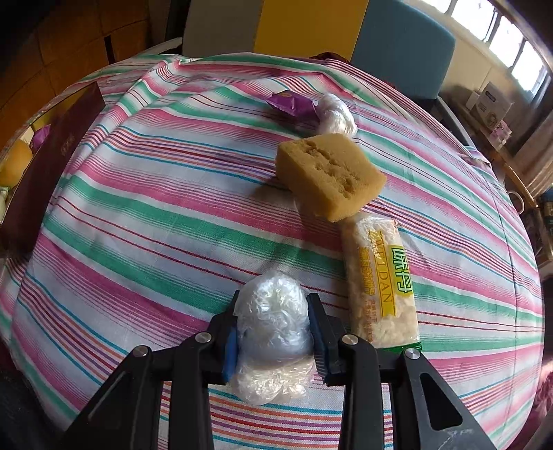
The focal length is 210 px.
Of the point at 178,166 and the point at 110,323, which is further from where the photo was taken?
the point at 178,166

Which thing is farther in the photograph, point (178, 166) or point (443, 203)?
point (443, 203)

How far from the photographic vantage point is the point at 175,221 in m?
0.140

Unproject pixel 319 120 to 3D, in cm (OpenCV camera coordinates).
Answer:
(4.4, -12.2, 18.6)

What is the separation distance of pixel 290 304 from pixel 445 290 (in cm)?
15.7

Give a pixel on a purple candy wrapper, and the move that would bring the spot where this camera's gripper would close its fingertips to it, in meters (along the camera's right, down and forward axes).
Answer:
[292,103], offset (0.017, -0.176, 0.053)

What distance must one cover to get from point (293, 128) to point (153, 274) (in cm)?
19.3

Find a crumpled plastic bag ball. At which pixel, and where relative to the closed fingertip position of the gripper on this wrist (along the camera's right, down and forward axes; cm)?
(272, 322), offset (-0.2, -0.2, -4.0)

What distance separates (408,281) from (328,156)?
0.337 feet

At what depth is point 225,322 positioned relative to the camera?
0.091 meters

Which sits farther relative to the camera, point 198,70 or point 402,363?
point 198,70

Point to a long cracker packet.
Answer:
(378, 280)

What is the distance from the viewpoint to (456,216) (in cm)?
19.1

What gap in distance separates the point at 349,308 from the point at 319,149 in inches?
4.41

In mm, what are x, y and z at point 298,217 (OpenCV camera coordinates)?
(17, -18, 155)

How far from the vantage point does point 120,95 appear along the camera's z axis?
0.225 metres

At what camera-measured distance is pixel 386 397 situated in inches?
3.97

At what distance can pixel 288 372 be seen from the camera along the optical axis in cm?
9.2

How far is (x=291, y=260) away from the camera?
14.0cm

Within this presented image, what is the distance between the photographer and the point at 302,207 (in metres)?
0.160
